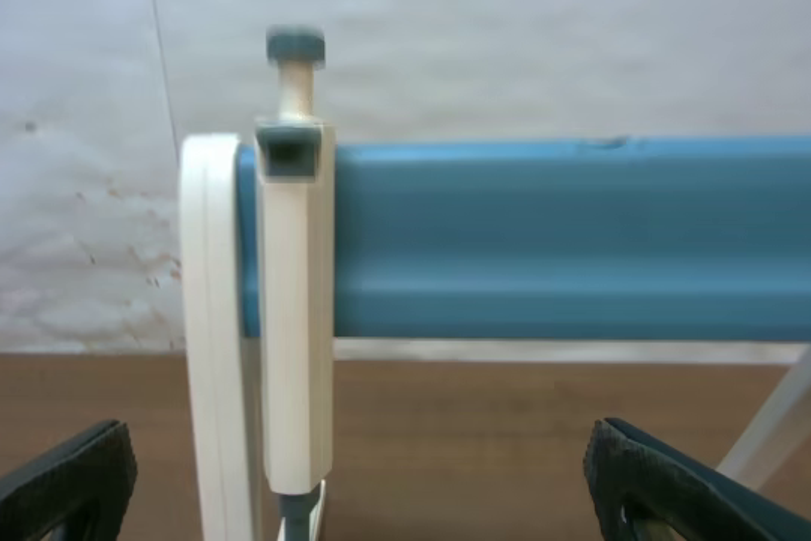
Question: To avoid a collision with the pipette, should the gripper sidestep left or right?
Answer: Right

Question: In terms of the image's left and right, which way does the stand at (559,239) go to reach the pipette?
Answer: Left

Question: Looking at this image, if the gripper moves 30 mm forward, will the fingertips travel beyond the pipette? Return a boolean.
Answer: False

